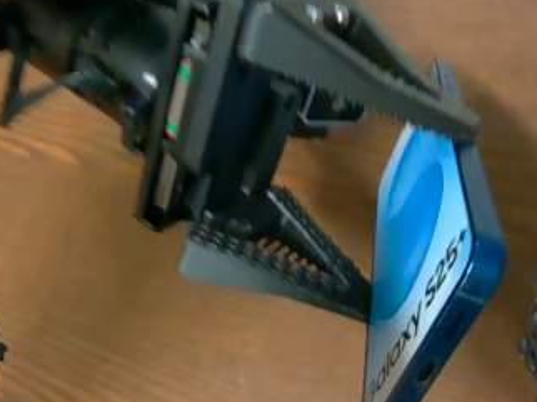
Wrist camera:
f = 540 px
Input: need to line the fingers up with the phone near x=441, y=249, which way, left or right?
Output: Right.
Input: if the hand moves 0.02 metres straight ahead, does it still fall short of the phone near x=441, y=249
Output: Yes.
